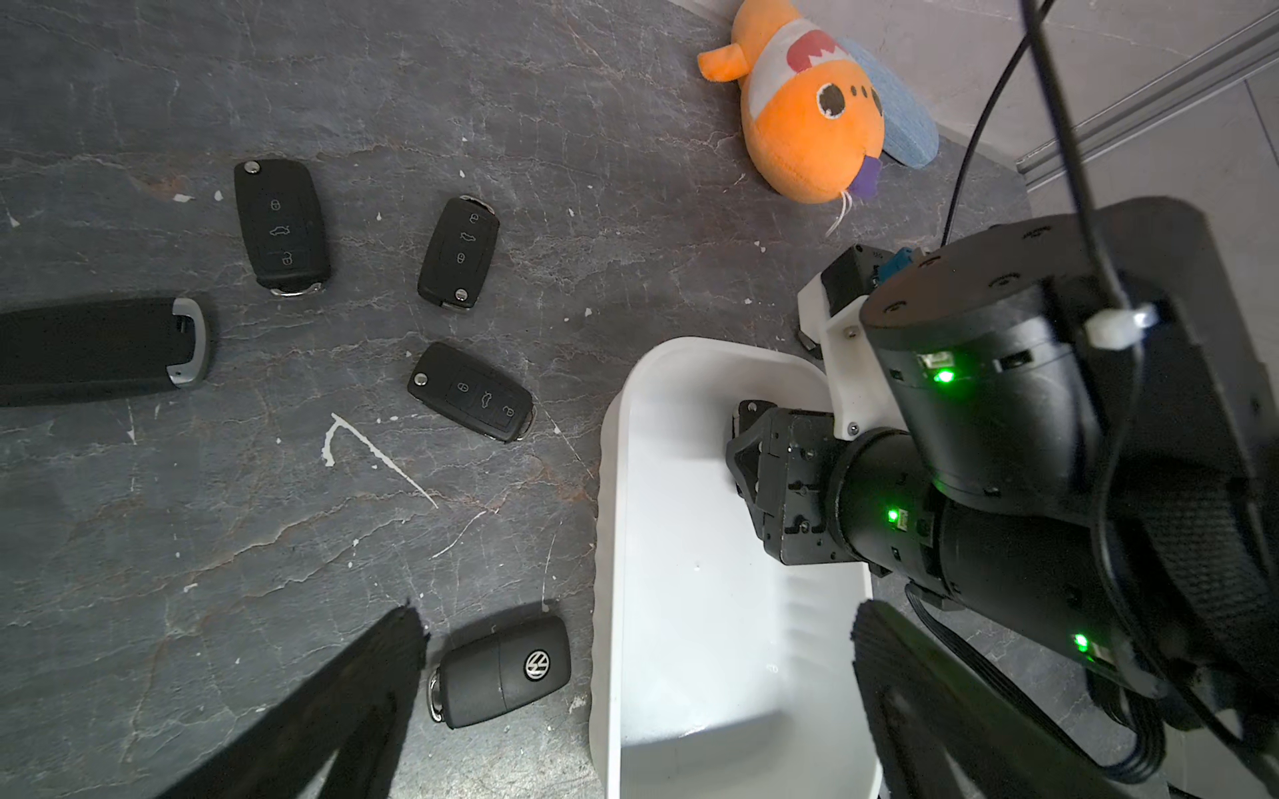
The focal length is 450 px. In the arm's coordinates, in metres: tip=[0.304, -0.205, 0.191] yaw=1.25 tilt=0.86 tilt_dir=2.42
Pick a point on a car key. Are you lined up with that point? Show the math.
Car key: pixel (463, 389)
Going straight down, the gripper lands at: (507, 571)
Gap right in the picture ≈ -0.034 m
Gap up in the picture ≈ 0.090 m
Picture right, in the arm's axes = (cos(yaw), sin(yaw)) = (cos(1.25), sin(1.25)) = (0.315, 0.949)
Picture up, in the arm's axes = (-sin(yaw), cos(yaw)) = (-0.949, 0.315)
Move = gap right · picture right + gap up · picture up = -0.034 · (0.315, 0.949) + 0.090 · (-0.949, 0.315) = (-0.096, -0.004) m
Goal = tip + move = (0.304, -0.205) + (-0.096, -0.004) = (0.208, -0.209) m
Length of the move = √((-0.096)² + (-0.004)²) = 0.096 m
Lined up (within 0.02 m)? 0.096 ≥ 0.02, so no
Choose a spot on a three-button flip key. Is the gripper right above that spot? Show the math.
Three-button flip key: pixel (277, 204)
Going straight down, the gripper lands at: (507, 571)
Gap right in the picture ≈ -0.132 m
Gap up in the picture ≈ 0.170 m
Picture right, in the arm's axes = (cos(yaw), sin(yaw)) = (cos(1.25), sin(1.25)) = (0.315, 0.949)
Picture up, in the arm's axes = (-sin(yaw), cos(yaw)) = (-0.949, 0.315)
Move = gap right · picture right + gap up · picture up = -0.132 · (0.315, 0.949) + 0.170 · (-0.949, 0.315) = (-0.203, -0.072) m
Goal = tip + move = (0.304, -0.205) + (-0.203, -0.072) = (0.101, -0.277) m
Length of the move = √((-0.203)² + (-0.072)²) = 0.215 m
Lined up (within 0.02 m)? 0.215 ≥ 0.02, so no
